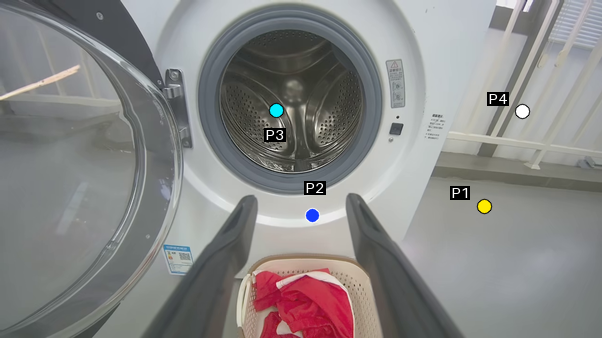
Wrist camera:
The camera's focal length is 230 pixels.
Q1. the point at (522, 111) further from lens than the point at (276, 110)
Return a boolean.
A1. True

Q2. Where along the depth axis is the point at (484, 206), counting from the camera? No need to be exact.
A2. Approx. 42 inches.

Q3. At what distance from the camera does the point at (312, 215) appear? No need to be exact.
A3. Approx. 20 inches.

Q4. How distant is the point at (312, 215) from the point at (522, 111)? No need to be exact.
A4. Approx. 60 inches.

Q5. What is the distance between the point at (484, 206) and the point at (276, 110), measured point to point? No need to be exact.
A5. Approx. 42 inches.

